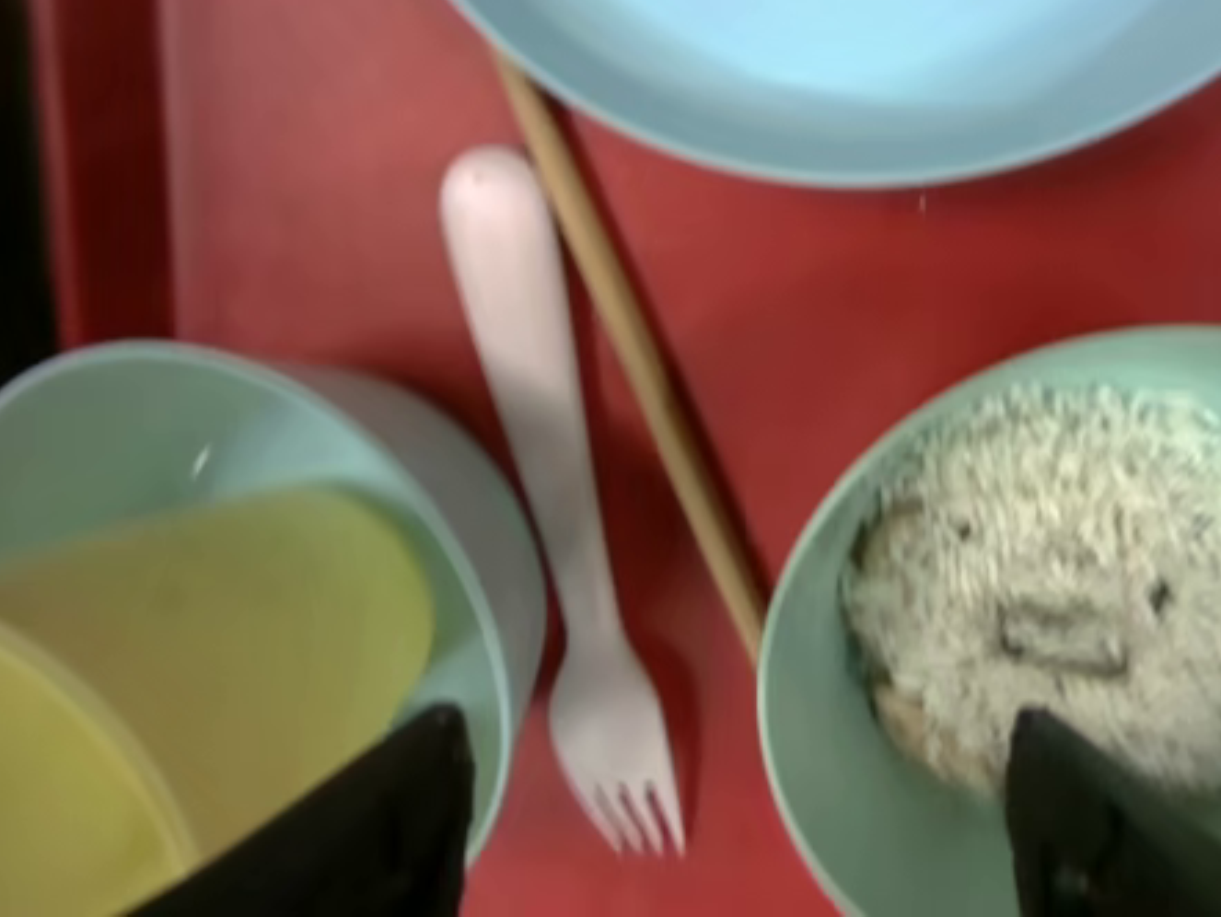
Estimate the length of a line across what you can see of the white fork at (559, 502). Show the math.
Actual size ≈ 15.8 cm
Edge pixels: (484, 147), (633, 850)
Apparent size = √((633 - 484)² + (850 - 147)²) = 719 px
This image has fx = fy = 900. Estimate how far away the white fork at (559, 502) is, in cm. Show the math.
Depth = focal length · actual size / apparent size = 900 · 15.8 / 719 = 19.8 cm
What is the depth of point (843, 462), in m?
0.178
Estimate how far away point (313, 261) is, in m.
0.188
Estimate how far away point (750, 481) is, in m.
0.182
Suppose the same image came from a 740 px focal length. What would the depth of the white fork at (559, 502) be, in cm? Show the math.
Depth = focal length · actual size / apparent size = 740 · 15.8 / 719 = 16.3 cm
